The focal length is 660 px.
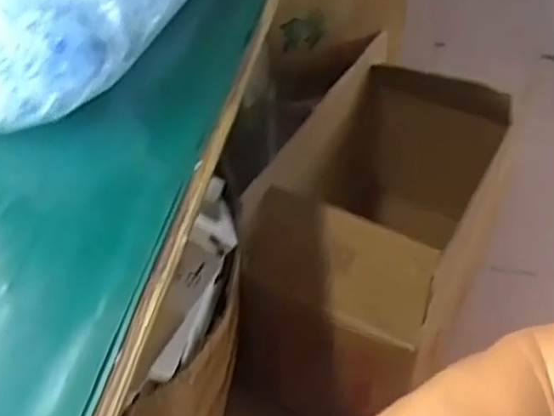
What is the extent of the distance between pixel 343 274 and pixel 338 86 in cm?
43.2

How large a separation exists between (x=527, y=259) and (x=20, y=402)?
128.8cm

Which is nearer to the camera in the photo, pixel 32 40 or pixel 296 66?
pixel 32 40

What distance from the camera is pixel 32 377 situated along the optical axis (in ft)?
1.388

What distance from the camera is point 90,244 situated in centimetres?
50.7

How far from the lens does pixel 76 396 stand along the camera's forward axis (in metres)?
0.414

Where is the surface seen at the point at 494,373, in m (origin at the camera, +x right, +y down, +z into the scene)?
(0.109, 0.082, 0.328)

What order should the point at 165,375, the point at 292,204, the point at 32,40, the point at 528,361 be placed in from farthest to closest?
the point at 292,204, the point at 165,375, the point at 32,40, the point at 528,361

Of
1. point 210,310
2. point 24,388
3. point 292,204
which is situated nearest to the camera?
point 24,388

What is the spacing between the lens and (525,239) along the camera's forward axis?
149.7 centimetres

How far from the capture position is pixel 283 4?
47.14 inches

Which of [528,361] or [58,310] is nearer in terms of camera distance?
[528,361]

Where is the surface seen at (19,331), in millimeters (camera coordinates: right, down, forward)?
(-163, 78, 448)

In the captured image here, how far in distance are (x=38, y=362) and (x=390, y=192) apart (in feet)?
3.666

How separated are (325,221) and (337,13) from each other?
0.517 meters

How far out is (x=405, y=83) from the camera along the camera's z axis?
4.146ft

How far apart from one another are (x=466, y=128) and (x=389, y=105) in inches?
6.88

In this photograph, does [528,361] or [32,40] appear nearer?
[528,361]

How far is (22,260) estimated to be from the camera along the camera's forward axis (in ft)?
1.597

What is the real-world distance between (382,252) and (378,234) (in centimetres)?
2.8

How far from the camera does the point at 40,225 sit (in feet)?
1.682

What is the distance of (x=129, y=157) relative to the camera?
63.5 centimetres

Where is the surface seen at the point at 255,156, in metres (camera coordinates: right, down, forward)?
(-0.037, -0.090, 1.159)
